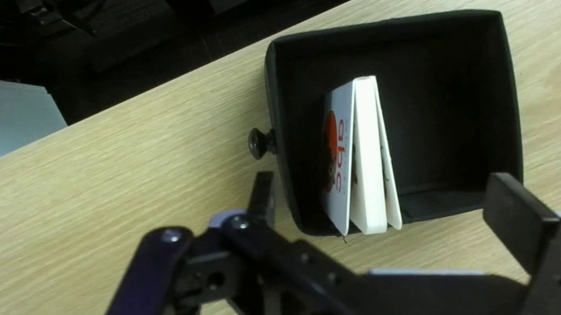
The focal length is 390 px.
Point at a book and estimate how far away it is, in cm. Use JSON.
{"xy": [360, 201], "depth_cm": 23.0}
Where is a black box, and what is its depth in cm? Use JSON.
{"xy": [435, 56], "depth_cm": 32.7}
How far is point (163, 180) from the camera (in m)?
0.319
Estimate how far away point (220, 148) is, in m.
0.322
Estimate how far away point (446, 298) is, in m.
0.088
